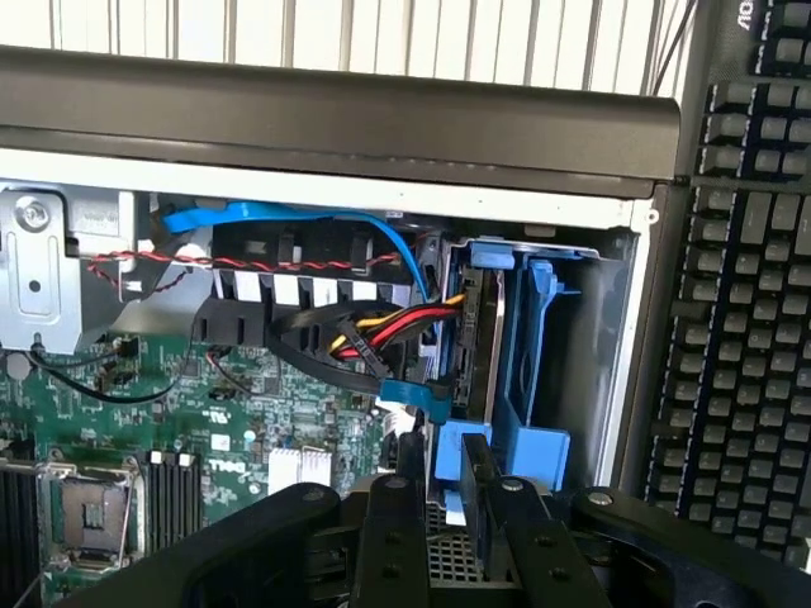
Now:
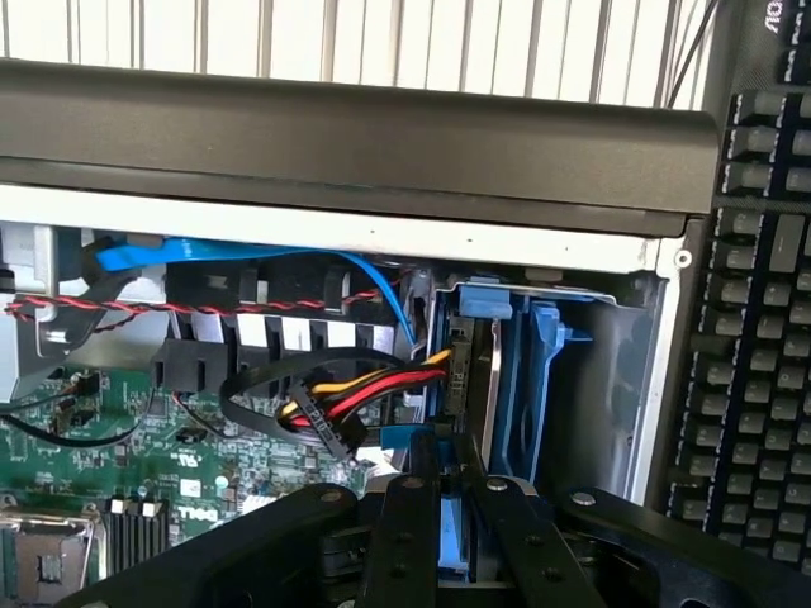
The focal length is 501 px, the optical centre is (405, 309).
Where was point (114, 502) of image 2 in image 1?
[153, 453]
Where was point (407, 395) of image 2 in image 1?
[422, 345]
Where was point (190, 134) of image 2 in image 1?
[253, 115]
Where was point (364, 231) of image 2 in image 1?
[391, 193]
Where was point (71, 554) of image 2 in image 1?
[113, 502]
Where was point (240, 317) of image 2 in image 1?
[276, 277]
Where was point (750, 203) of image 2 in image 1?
[724, 182]
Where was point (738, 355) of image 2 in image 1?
[713, 319]
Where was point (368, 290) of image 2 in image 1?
[388, 253]
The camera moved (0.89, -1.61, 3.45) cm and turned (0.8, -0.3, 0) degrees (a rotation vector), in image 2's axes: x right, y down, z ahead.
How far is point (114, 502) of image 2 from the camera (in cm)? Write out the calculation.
In image 1: (153, 453)
Lens distortion: small
Corrected for the turn = (153, 453) rotated by (-0.8, 0.3, 0) degrees = (155, 460)
Shift in y = 460 - 502 = -42 px
Pixels from centre = 460 - 309 = 151 px
Depth = (focal length * move down - pixels from centre * move ahead) / shift = (501 * (-1.61) - 151 * 3.45) / (-42) = (-806.61 - 520.95) / (-42) = -1327.56 / (-42) = 31.6 cm
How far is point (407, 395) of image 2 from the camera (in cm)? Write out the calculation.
In image 1: (422, 345)
Lens distortion: small
Corrected for the turn = (422, 345) rotated by (-0.8, 0.3, 0) degrees = (425, 352)
Shift in y = 352 - 395 = -43 px
Pixels from centre = 352 - 309 = 43 px
Depth = (focal length * move down - pixels from centre * move ahead) / shift = (501 * (-1.61) - 43 * 3.45) / (-43) = (-806.61 - 148.35) / (-43) = -954.96 / (-43) = 22.2 cm
